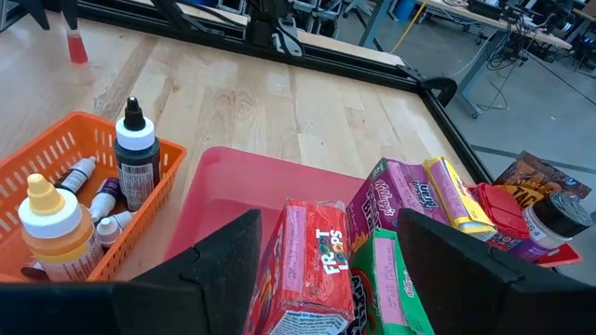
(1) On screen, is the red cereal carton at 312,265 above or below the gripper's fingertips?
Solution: Below
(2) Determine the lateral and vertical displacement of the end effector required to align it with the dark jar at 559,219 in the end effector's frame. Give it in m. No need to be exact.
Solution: Right by 0.25 m, down by 0.10 m
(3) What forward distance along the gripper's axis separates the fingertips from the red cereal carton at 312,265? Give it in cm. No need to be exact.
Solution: 4 cm
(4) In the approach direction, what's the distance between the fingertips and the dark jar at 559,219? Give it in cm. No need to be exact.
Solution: 17 cm
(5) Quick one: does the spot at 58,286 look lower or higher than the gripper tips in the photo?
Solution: Lower
